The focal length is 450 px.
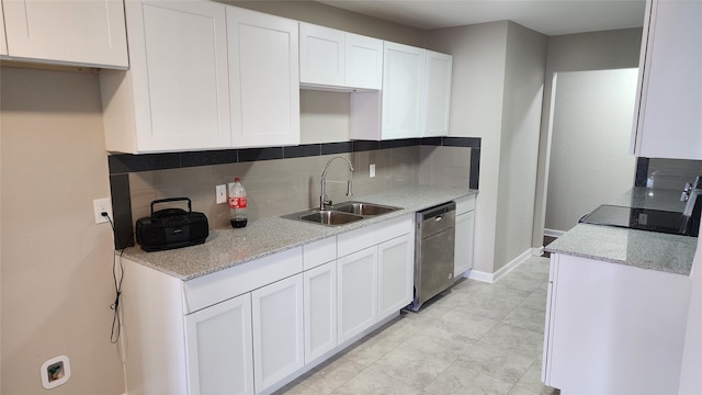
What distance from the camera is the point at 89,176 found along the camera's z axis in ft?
7.20

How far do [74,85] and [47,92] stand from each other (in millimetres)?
117

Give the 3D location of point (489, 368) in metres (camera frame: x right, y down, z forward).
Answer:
(0.89, 1.09, 2.89)

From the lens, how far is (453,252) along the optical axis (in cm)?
399

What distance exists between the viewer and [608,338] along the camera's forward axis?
2.30m

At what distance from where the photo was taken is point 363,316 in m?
3.10

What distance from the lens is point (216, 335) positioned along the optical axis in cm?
214

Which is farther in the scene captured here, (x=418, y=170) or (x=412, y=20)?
(x=418, y=170)

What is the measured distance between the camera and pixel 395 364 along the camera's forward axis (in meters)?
2.91

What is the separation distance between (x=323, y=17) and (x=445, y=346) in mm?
2530

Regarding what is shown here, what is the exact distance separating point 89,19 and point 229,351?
1602 mm

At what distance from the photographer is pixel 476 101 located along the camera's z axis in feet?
13.9

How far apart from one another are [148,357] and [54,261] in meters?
0.64

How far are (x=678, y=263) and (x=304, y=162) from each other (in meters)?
2.30

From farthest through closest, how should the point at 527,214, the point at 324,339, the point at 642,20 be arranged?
1. the point at 527,214
2. the point at 642,20
3. the point at 324,339

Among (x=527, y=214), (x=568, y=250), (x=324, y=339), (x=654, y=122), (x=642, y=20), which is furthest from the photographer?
(x=527, y=214)

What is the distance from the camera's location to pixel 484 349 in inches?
123

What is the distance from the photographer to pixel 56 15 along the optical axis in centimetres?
174

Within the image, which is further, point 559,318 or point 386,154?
point 386,154

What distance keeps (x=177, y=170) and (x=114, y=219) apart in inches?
16.5

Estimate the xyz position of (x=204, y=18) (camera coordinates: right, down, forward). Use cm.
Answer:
(-71, -88, 220)

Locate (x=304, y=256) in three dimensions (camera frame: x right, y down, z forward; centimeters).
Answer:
(-26, 33, 255)

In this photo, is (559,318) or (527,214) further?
(527,214)
